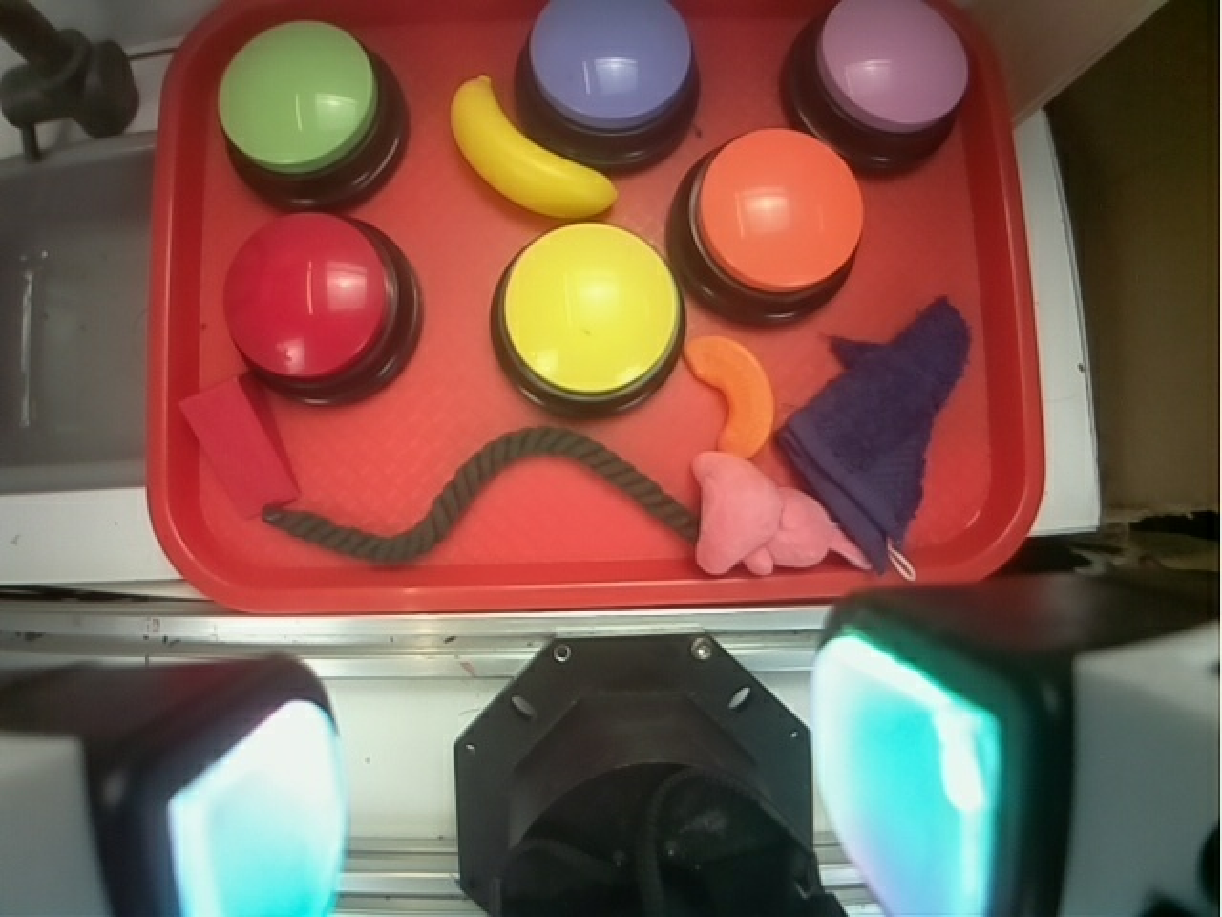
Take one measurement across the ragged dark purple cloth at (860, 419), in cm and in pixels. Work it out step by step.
Actual size ≈ 5.3 cm
Edges: (808, 402), (928, 441)
Apparent size = sqrt((928 - 808)^2 + (441 - 402)^2) = 126 px
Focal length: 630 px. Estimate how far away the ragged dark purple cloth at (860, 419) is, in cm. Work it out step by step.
Distance = focal length * actual size / apparent size = 630 * 5.3 / 126 = 26.5 cm
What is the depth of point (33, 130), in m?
0.295
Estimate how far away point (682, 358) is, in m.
0.294
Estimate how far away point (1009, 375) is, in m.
0.290
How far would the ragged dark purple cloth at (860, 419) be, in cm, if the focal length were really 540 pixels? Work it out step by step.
Distance = focal length * actual size / apparent size = 540 * 5.3 / 126 = 22.7 cm
